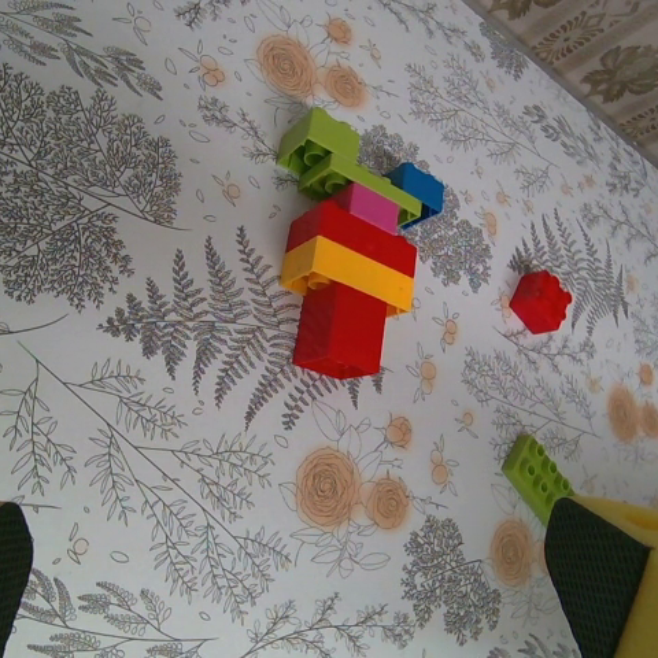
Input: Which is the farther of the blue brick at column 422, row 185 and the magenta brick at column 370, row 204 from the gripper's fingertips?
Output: The blue brick.
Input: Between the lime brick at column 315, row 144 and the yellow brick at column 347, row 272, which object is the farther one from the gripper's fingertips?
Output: The lime brick.
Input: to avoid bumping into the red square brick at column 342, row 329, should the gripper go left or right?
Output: Left.
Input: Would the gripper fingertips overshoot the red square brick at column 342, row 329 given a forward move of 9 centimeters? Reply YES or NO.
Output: NO.
